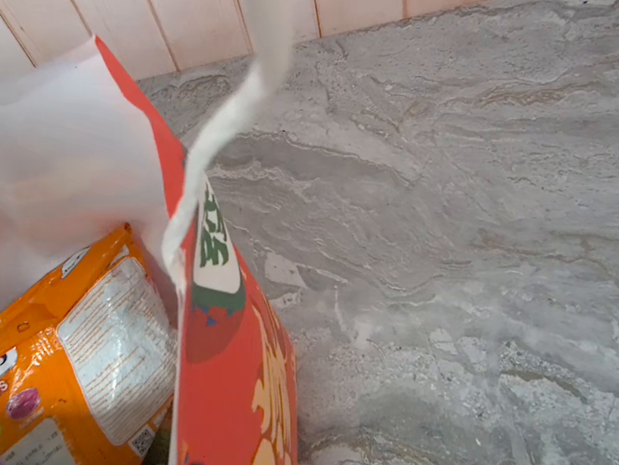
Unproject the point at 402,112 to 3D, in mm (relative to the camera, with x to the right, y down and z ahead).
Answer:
(67, -90, 430)

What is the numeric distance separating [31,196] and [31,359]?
0.08 m

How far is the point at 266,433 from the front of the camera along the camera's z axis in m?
0.17

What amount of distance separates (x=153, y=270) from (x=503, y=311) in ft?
0.73

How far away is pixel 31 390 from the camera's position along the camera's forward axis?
21.6 cm

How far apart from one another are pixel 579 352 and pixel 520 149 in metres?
0.13

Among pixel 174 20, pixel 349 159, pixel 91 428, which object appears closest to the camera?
pixel 91 428

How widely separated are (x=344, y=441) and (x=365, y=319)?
0.07m

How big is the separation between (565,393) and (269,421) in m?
0.22

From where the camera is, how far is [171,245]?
0.11 m

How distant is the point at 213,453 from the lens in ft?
0.39

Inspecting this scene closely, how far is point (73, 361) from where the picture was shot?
8.61 inches

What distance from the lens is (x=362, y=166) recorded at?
413 mm

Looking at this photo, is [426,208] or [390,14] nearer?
[426,208]

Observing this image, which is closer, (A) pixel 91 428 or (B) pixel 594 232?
(A) pixel 91 428

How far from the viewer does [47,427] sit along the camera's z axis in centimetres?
21.6

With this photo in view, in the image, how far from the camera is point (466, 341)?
347 millimetres

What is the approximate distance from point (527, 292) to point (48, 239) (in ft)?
0.94

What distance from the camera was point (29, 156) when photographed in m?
0.17

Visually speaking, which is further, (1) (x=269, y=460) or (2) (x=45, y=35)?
(2) (x=45, y=35)

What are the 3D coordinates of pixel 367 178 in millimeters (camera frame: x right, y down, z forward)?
(38, -39, 408)

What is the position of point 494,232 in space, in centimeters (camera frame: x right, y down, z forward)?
(11.3, -0.1, 37.6)

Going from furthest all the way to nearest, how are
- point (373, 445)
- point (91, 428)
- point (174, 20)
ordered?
point (174, 20), point (373, 445), point (91, 428)
